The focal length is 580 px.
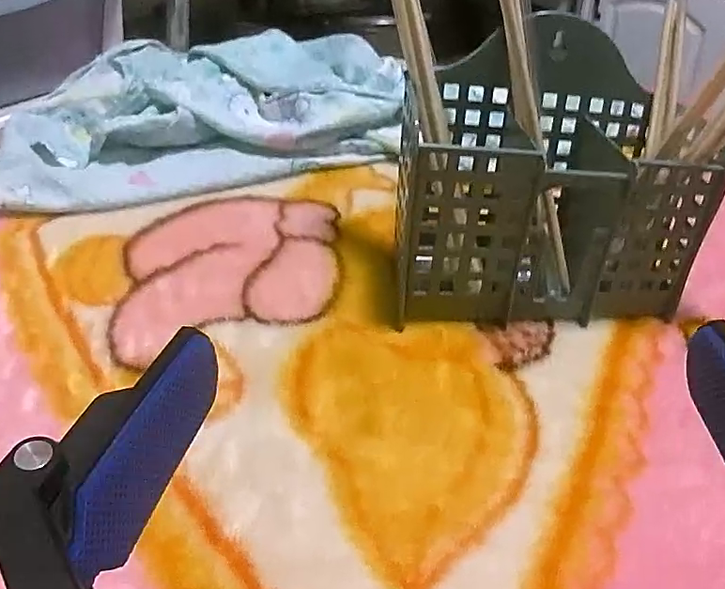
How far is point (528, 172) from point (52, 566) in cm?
25.2

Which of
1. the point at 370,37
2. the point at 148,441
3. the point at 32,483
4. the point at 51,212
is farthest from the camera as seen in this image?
the point at 370,37

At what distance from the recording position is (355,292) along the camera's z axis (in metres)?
0.338

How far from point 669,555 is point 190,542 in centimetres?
19.2

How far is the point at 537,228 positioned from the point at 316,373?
0.133 meters

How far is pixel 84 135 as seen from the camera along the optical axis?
0.438m

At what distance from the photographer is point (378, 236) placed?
38.6 cm

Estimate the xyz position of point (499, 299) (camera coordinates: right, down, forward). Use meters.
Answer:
(0.074, 0.003, 0.313)

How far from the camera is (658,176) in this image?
0.266 meters

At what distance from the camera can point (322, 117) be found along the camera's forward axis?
45.8cm

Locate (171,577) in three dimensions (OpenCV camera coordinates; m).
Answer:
(-0.075, 0.111, 0.196)

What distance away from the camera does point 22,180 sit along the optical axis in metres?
0.384

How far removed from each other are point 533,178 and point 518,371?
101 mm

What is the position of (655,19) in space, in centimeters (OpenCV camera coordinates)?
(75.4, -69.4, 123.4)

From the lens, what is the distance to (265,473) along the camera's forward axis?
9.39 inches

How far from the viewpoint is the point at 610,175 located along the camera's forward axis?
10.39 inches

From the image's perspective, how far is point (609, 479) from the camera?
23.8 cm

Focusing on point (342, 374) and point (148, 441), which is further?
point (342, 374)

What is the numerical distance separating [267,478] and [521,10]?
0.870 feet

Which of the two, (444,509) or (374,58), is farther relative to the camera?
(374,58)

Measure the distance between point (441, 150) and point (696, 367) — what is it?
177 millimetres

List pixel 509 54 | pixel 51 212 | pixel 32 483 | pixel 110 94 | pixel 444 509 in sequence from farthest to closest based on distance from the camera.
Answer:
1. pixel 110 94
2. pixel 51 212
3. pixel 509 54
4. pixel 444 509
5. pixel 32 483
